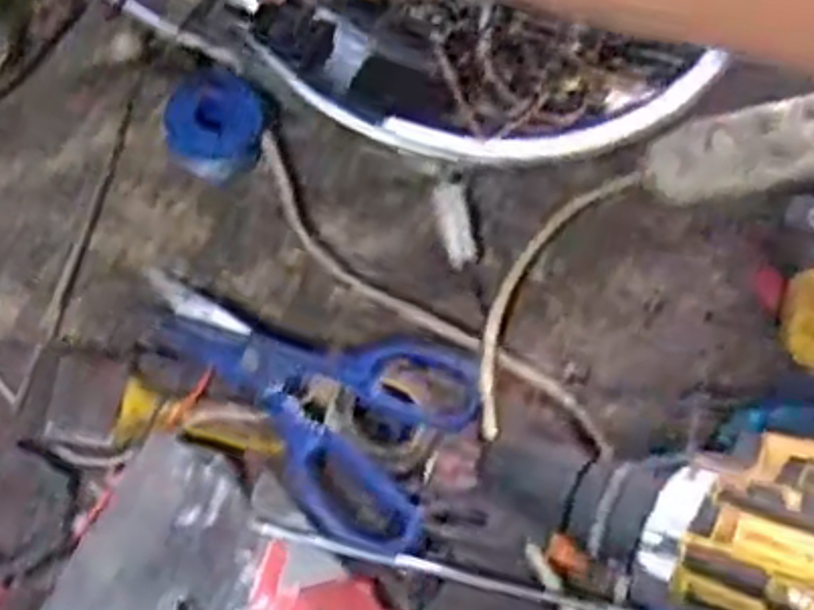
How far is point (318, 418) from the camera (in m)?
0.59
